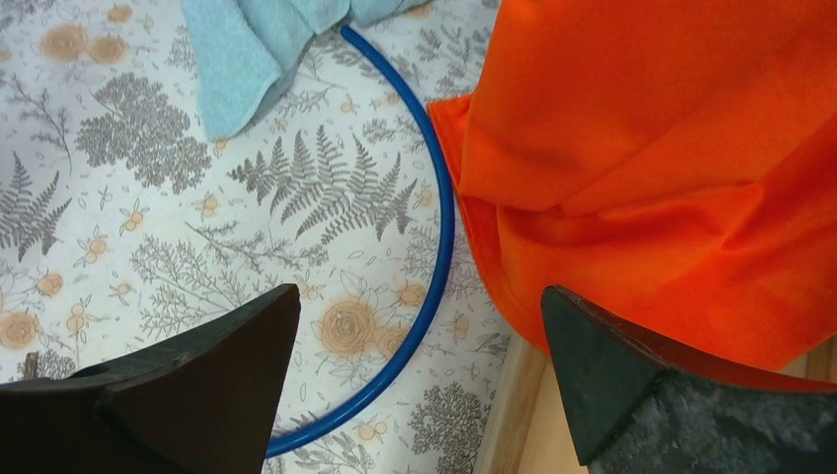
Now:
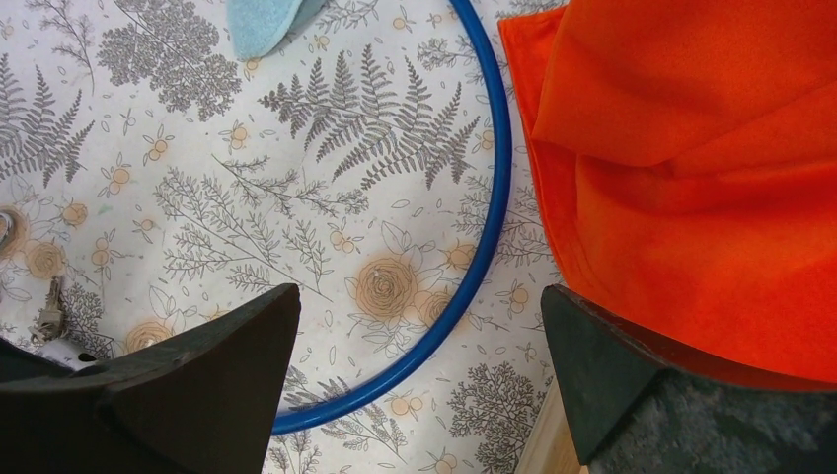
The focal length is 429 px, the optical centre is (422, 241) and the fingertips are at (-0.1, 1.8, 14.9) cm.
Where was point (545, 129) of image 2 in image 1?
[467, 187]
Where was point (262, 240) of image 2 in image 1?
[234, 294]
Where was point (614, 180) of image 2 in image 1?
[525, 223]
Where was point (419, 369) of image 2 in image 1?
[382, 395]
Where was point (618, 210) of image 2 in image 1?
[531, 247]
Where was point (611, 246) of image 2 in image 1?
[527, 274]
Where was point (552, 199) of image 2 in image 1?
[480, 242]
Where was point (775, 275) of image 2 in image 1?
[652, 288]
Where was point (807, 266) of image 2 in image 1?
[675, 279]
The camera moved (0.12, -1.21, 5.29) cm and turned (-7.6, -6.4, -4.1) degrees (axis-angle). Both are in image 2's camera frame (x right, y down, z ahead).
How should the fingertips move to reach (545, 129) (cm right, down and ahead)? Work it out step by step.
In image 1: (467, 187)
Lens distortion: small
Corrected for the turn = (467, 187) rotated by (7.6, 6.4, 4.1) degrees = (524, 132)
Shift in x = 524 − 545 = -21 px
Pixels from centre = 524 − 422 = 102 px
Depth = (focal length × move right − pixels from centre × move ahead) / shift = (429 × 0.12 − 102 × 5.29) / (-21) = (51.48 − 539.58) / (-21) = -488.1 / (-21) = 23.2 cm
Right of the camera = (x − centre x) × depth / focal length = (545 − 422) × 23.2 / 429 = 6.7 cm
Down from the camera = (y − centre y) × depth / focal length = (129 − 241) × 23.2 / 429 = -6.1 cm
Offset = (right, down, depth) − fingertips = (6.7, -6.1, 23.2) − (-0.1, 1.8, 14.9) = (6.8, -7.9, 8.3) cm
Is that point where the fingertips would close? no
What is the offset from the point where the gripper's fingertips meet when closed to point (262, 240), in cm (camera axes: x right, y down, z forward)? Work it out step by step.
In image 1: (234, 294)
Lens distortion: small
Corrected for the turn = (234, 294) rotated by (7.6, 6.4, 4.1) degrees = (288, 225)
Shift in x = 288 − 262 = 26 px
Pixels from centre = 288 − 422 = -134 px
Depth = (focal length × move right − pixels from centre × move ahead) / shift = (429 × 0.12 − (-134) × 5.29) / 26 = (51.48 − (-708.86)) / 26 = 760.34 / 26 = 29.2 cm
Right of the camera = (x − centre x) × depth / focal length = (262 − 422) × 29.2 / 429 = -10.9 cm
Down from the camera = (y − centre y) × depth / focal length = (240 − 241) × 29.2 / 429 = -0.1 cm
Offset = (right, down, depth) − fingertips = (-10.9, -0.1, 29.2) − (-0.1, 1.8, 14.9) = (-10.8, -1.9, 14.3) cm
Is that point where the fingertips would close? no
